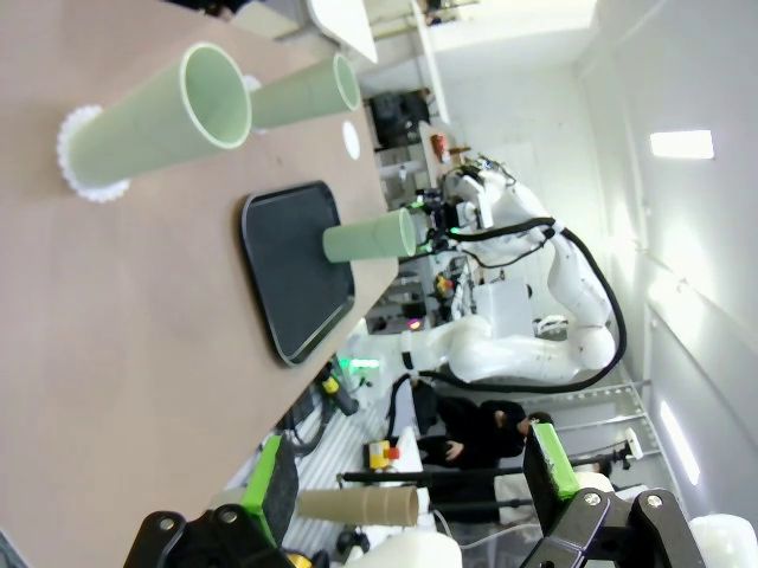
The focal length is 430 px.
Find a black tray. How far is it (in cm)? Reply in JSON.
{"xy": [303, 292], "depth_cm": 71.4}
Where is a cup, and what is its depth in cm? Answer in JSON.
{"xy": [185, 115], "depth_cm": 25.5}
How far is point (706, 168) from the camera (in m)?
2.328
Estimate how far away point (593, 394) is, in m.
4.215
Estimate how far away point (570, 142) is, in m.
4.773
